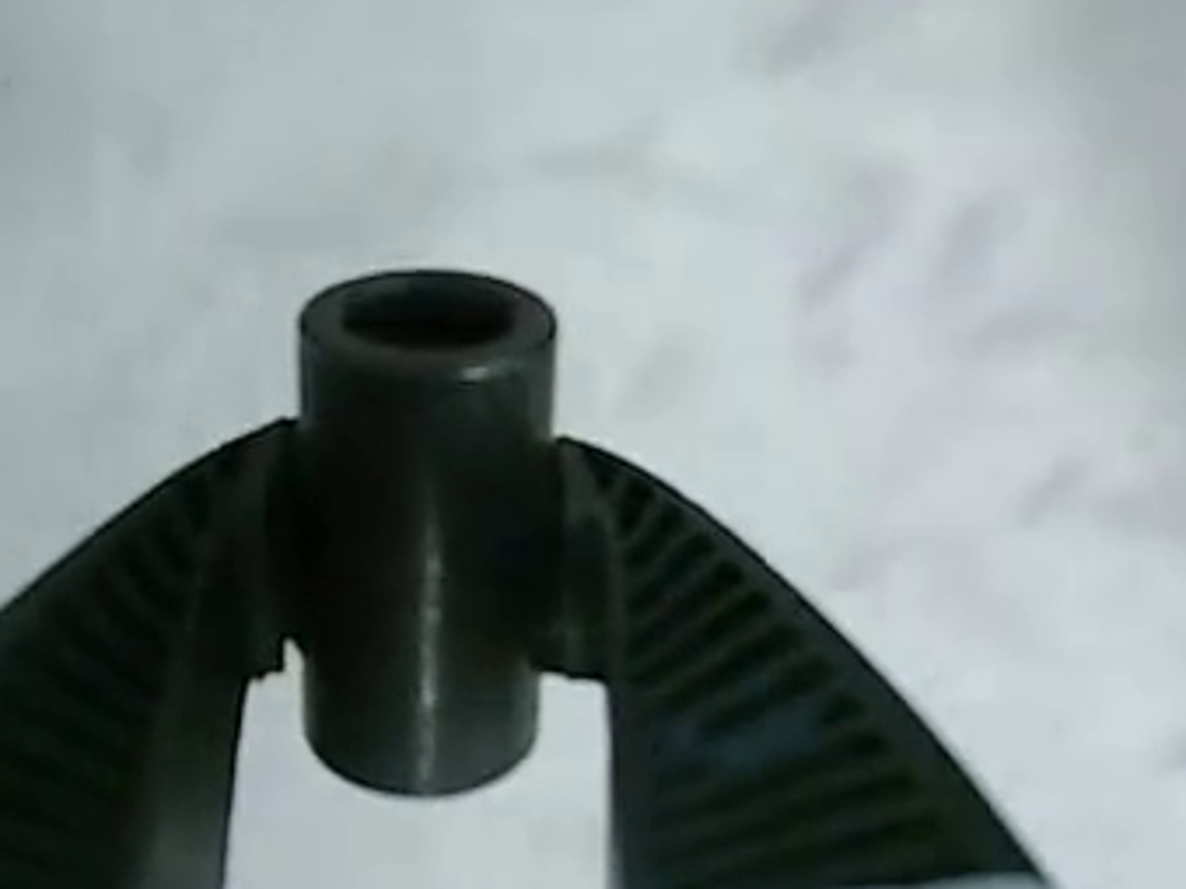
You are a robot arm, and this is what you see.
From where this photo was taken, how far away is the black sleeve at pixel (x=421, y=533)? approximately 11.9 centimeters
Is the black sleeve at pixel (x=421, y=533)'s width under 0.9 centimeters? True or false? false
